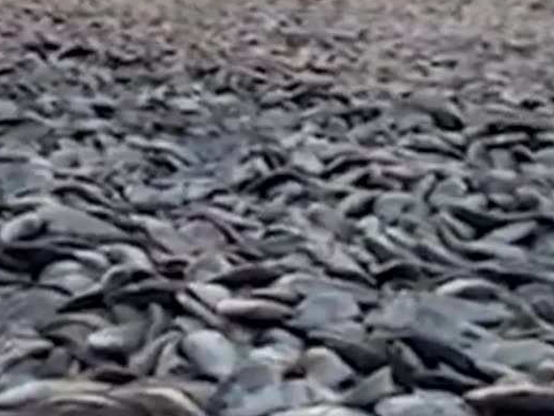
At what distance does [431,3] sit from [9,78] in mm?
2040

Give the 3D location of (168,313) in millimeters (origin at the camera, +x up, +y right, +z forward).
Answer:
(-175, -181, 2350)

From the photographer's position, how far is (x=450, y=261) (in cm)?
259

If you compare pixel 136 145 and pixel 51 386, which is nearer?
pixel 51 386

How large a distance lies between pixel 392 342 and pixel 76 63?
2.53 meters

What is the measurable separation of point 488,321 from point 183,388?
56 centimetres

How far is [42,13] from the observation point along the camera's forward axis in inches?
214

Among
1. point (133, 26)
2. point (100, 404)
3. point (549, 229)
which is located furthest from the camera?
point (133, 26)

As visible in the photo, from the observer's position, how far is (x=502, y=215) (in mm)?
2849

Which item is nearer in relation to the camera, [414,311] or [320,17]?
[414,311]

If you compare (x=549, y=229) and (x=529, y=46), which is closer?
(x=549, y=229)

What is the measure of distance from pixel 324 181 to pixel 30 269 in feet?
2.69

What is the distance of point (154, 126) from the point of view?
12.1 ft

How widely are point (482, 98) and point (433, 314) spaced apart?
5.60ft

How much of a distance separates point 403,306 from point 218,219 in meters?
0.61

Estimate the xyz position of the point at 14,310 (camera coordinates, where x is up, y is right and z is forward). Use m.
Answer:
(-0.17, -0.44, 2.37)

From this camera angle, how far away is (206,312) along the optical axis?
7.66 ft

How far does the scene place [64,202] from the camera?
2923 millimetres

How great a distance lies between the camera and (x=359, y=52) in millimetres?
4611

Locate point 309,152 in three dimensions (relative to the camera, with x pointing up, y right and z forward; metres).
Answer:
(0.13, 0.08, 3.38)

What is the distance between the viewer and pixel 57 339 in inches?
88.0

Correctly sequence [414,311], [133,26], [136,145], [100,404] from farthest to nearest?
[133,26]
[136,145]
[414,311]
[100,404]

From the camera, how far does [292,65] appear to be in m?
4.41
